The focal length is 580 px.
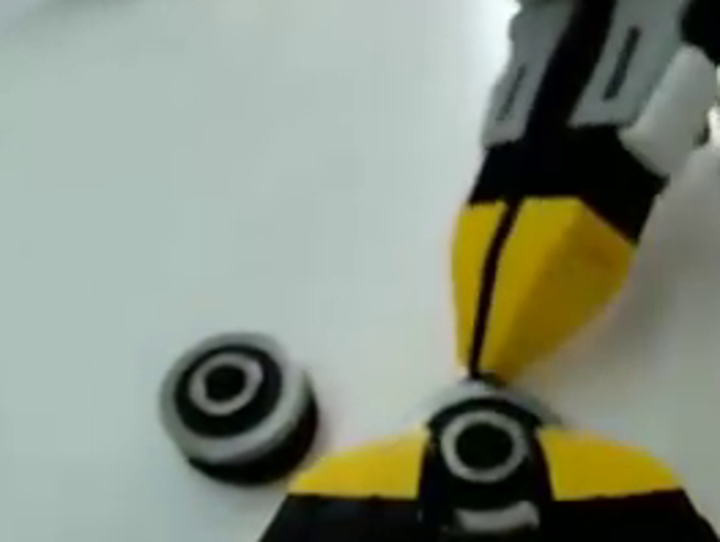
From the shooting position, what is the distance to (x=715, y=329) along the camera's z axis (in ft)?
0.520

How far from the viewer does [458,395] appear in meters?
0.141

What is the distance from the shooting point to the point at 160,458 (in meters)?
0.160

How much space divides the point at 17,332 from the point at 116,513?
97 mm

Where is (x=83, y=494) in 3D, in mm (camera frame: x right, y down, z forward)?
(-84, 69, 152)

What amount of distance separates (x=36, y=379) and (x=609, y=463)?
0.609 ft

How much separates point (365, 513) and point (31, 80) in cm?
47.5

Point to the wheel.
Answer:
(488, 461)

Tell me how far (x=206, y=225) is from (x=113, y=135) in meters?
0.128

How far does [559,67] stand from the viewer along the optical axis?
16.3cm

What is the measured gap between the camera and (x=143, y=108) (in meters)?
0.338

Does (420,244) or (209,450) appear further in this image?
(420,244)

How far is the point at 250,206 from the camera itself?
0.802ft

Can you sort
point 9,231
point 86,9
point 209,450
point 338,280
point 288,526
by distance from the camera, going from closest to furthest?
point 288,526
point 209,450
point 338,280
point 9,231
point 86,9

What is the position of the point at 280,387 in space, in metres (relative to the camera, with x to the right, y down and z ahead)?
(-0.021, 0.031, 0.151)

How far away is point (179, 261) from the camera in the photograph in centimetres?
22.5

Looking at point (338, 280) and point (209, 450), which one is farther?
point (338, 280)

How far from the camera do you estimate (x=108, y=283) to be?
21.9 cm
